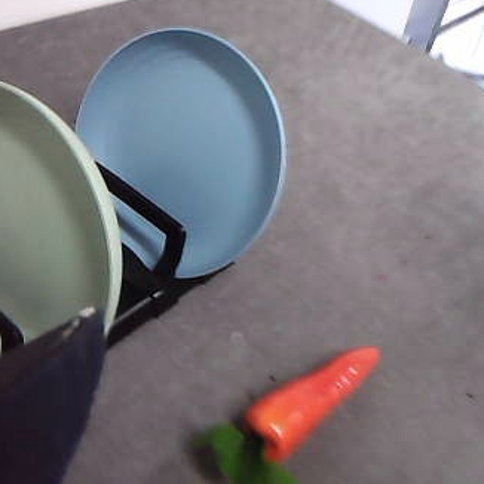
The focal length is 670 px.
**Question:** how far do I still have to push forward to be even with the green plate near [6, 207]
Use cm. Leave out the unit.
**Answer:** 32.4

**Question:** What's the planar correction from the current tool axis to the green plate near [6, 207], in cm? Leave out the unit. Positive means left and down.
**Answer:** [+22.8, +10.3]

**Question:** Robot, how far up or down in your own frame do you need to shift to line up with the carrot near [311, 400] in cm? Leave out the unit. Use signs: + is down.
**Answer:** +23.9

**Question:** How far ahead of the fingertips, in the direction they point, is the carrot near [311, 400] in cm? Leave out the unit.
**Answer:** 28.9

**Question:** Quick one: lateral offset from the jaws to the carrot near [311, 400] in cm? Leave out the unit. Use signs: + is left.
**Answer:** +1.7

